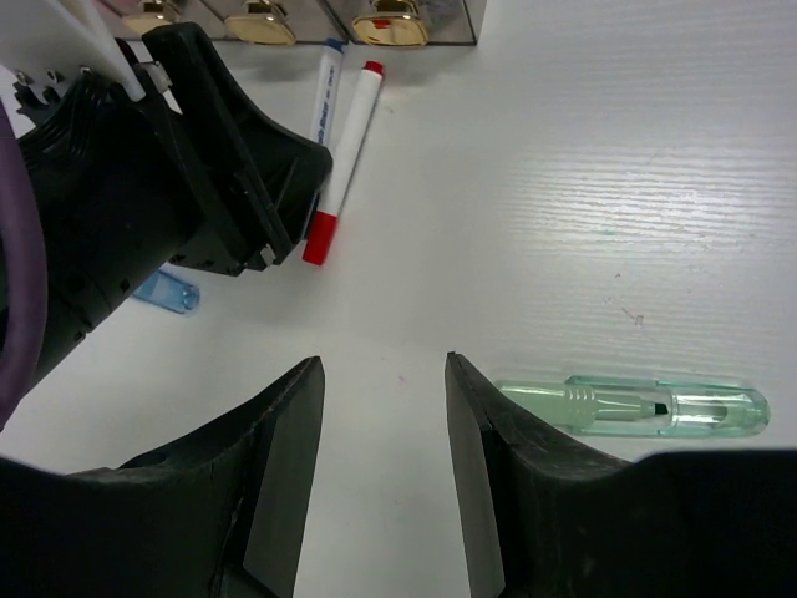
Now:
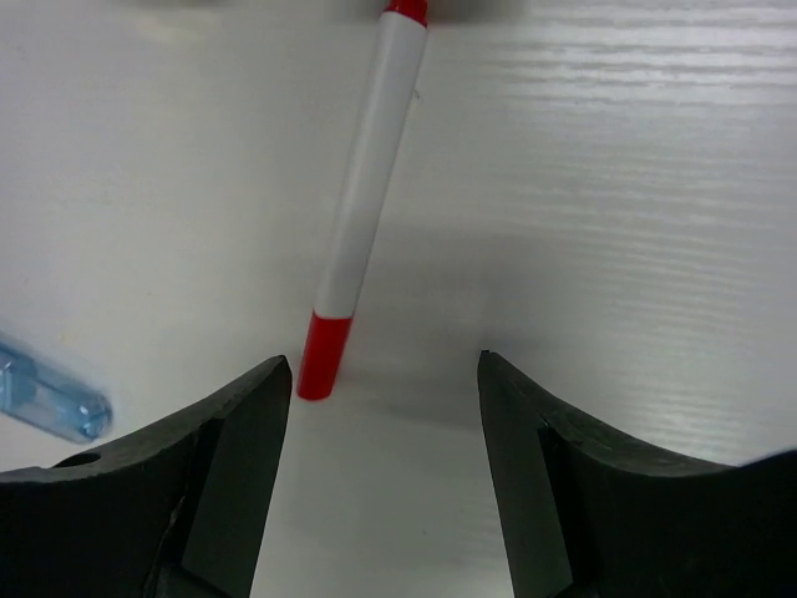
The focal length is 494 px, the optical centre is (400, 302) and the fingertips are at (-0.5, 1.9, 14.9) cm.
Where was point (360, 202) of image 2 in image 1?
[349, 143]
